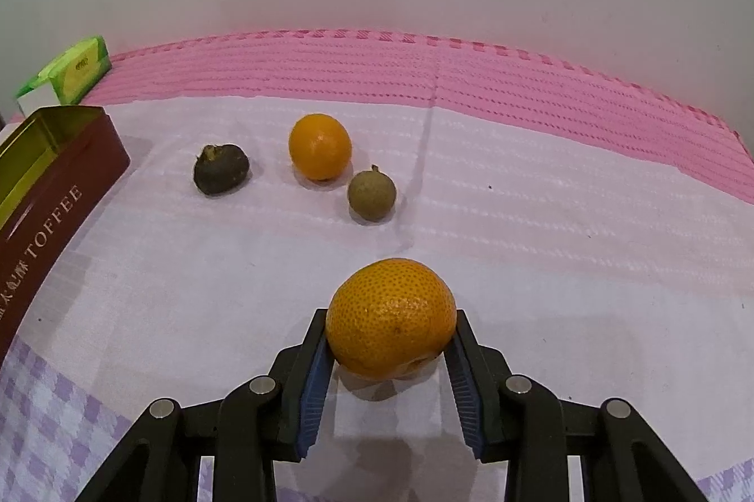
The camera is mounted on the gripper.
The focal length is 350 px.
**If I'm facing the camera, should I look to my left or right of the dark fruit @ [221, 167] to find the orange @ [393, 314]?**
Left.

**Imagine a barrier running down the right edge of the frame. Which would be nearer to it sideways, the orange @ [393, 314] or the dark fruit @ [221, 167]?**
The orange.

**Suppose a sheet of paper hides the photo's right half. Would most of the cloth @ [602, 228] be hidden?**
Yes.

